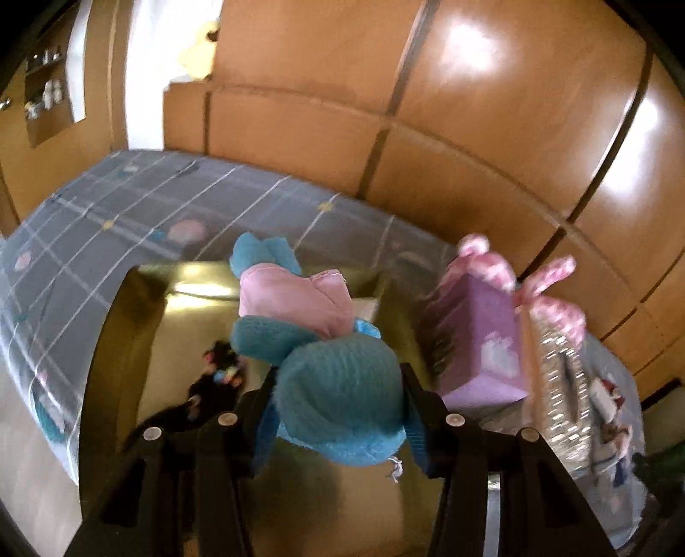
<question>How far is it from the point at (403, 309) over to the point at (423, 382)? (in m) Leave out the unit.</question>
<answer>0.072</answer>
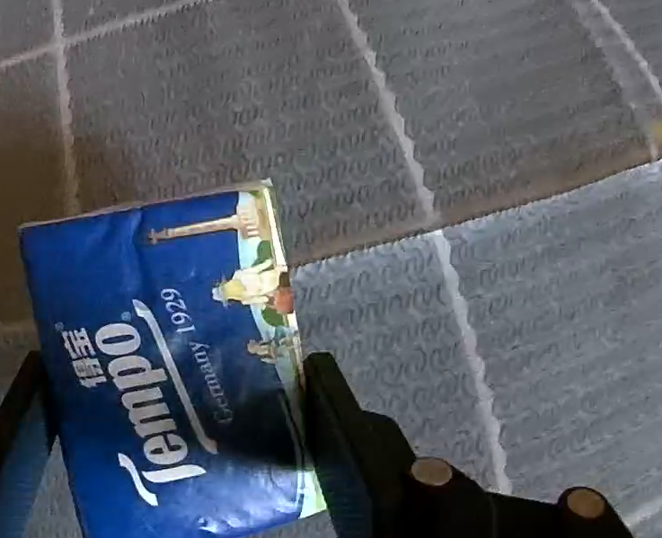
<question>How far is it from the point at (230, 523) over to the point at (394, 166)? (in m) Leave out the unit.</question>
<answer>0.110</answer>
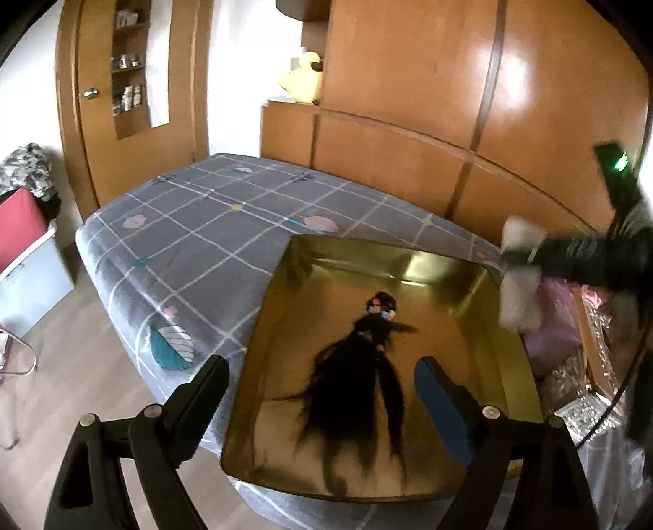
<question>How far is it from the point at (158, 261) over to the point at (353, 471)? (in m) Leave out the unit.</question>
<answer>0.360</answer>
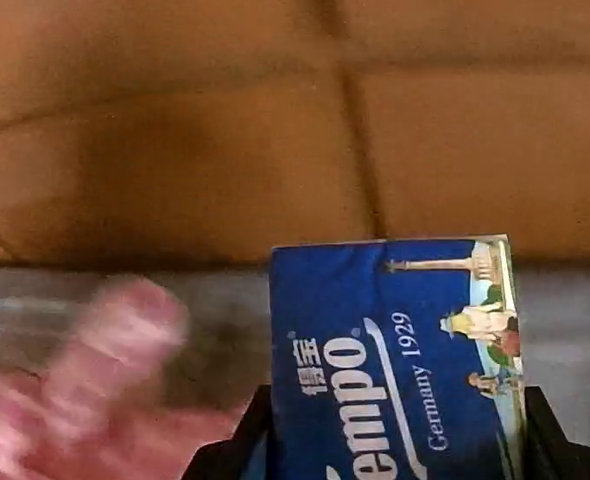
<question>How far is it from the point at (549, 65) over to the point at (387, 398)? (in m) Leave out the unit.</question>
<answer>0.208</answer>
